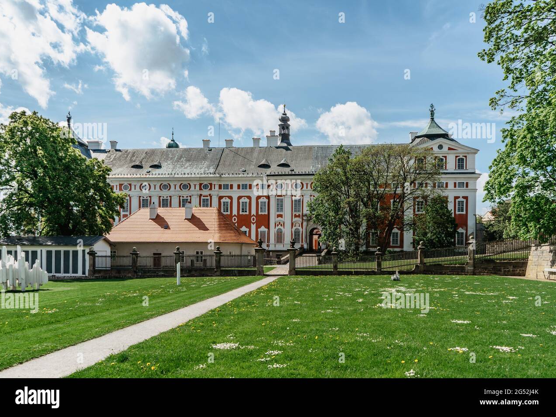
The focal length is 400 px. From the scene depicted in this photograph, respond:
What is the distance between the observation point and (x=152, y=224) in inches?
1587

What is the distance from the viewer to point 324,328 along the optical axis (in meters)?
8.41

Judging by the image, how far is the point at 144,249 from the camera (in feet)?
126

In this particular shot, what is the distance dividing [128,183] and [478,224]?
2131 inches

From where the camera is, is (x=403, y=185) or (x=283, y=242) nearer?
(x=403, y=185)

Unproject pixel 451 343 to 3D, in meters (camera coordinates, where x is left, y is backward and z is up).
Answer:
(-3.02, -6.96, -2.34)

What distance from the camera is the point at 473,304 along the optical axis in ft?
39.2

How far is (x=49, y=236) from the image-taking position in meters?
31.8

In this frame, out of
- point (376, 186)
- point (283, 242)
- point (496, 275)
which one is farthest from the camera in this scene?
point (283, 242)

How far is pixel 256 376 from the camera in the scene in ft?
17.6

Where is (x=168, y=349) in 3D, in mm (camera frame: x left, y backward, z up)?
(1898, -6913, -2429)

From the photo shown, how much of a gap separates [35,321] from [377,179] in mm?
35349

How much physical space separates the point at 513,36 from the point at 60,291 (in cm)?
2407

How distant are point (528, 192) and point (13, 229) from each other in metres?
36.6

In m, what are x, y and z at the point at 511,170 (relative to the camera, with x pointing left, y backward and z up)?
(-11.64, -19.97, 1.90)

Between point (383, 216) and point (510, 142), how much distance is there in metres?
21.8

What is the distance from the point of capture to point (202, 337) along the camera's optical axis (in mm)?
7813

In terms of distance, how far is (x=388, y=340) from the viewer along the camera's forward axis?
724 centimetres

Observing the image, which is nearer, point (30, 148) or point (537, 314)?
point (537, 314)

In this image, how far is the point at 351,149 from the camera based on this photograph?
61435 millimetres

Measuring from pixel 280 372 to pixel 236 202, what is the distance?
2188 inches

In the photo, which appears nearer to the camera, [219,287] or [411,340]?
[411,340]

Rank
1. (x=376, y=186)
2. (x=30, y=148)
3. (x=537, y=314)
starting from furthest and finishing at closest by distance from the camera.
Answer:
(x=376, y=186) > (x=30, y=148) > (x=537, y=314)
